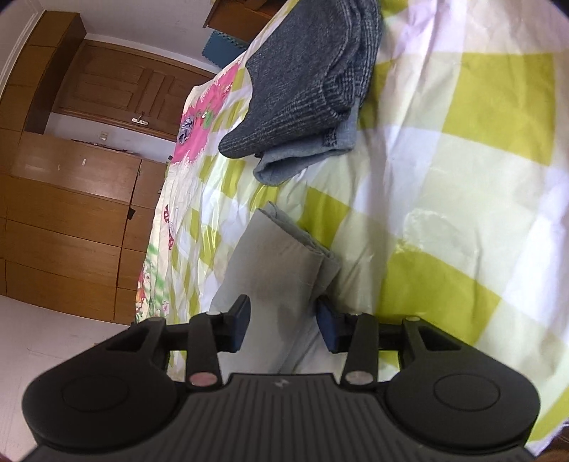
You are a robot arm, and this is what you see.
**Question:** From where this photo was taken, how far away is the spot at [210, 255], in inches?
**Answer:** 15.0 in

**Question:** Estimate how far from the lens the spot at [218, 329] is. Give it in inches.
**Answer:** 3.6 in

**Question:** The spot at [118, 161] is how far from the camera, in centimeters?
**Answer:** 189.8 cm

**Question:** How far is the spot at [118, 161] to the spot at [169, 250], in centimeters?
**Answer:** 173.8 cm

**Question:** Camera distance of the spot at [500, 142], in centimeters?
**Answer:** 7.5 cm

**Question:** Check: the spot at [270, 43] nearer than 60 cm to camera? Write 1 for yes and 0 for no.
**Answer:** 1

